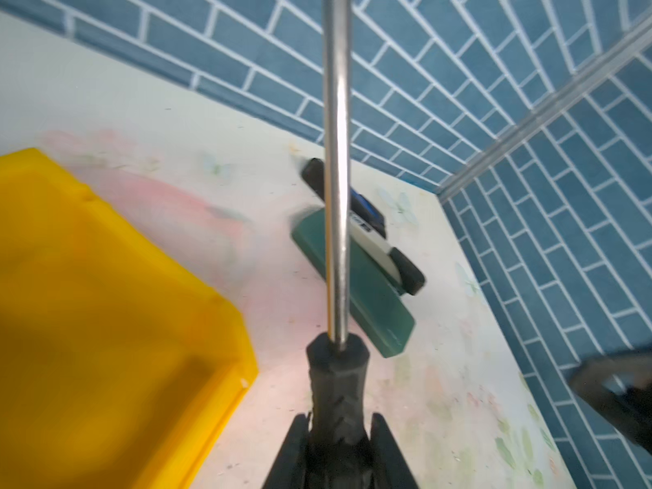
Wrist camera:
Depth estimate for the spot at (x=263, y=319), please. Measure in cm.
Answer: 27.1 centimetres, roughly.
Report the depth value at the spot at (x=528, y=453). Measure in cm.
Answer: I'd say 42.2 centimetres.
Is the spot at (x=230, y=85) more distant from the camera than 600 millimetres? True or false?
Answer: false
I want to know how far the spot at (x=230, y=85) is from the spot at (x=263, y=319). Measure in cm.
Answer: 32.1 centimetres or so.
